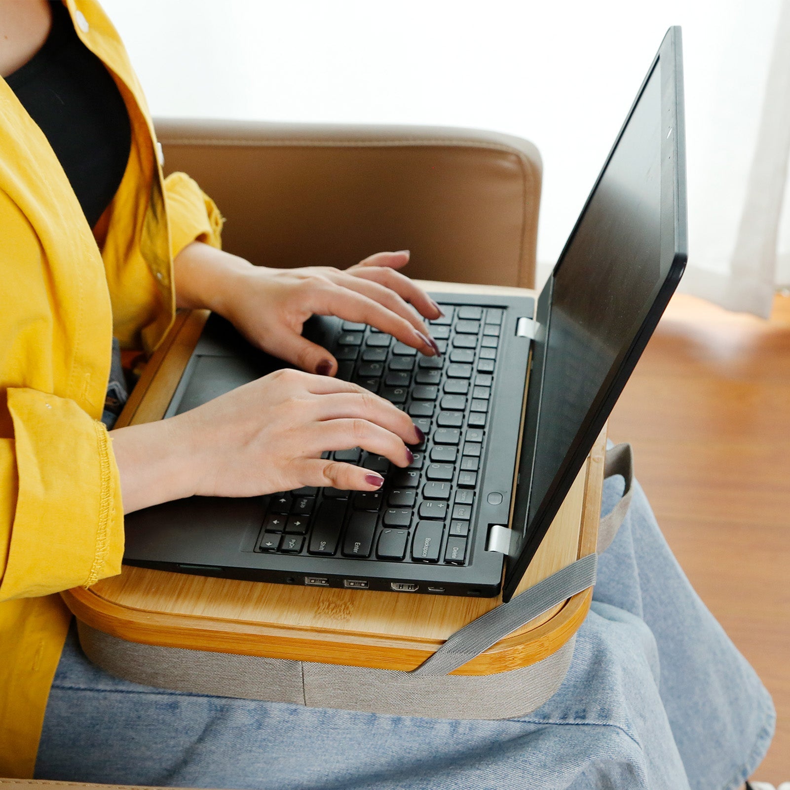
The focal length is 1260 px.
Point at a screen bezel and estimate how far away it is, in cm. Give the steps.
Pixel: (633, 354)
Endpoints: (507, 599), (680, 34)
Apparent size = √((680 − 507)² + (599 − 34)²) = 591 px
Actual size ≈ 31.0 cm
Distance from the camera = focal length × actual size / apparent size = 1260 × 31.0 / 591 = 66.1 cm
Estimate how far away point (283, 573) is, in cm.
71.6
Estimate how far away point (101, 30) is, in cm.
87.2
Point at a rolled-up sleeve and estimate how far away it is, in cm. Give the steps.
Pixel: (190, 214)
Endpoints: (174, 173), (206, 243)
Apparent size = √((206 − 174)² + (243 − 173)²) = 77 px
Actual size ≈ 6.1 cm
Distance from the camera = focal length × actual size / apparent size = 1260 × 6.1 / 77 = 99.8 cm
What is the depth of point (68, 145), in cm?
88.1
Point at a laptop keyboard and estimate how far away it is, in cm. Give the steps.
Pixel: (436, 469)
Endpoints: (346, 556), (483, 307)
Apparent size = √((483 − 346)² + (556 − 307)²) = 284 px
Actual size ≈ 17.6 cm
Distance from the camera = focal length × actual size / apparent size = 1260 × 17.6 / 284 = 78.1 cm
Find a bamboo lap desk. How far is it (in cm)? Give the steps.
Pixel: (320, 607)
Endpoints: (63, 595), (588, 595)
Apparent size = 588 − 63 = 525 px
Actual size ≈ 29.9 cm
Distance from the camera = focal length × actual size / apparent size = 1260 × 29.9 / 525 = 71.8 cm
